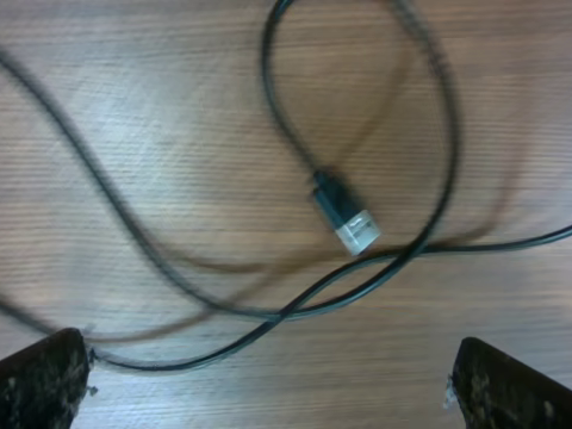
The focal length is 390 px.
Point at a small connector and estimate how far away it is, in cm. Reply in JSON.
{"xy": [350, 221], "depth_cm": 14.8}
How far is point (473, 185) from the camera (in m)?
0.156
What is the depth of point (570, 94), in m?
0.152
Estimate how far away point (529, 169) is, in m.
0.157
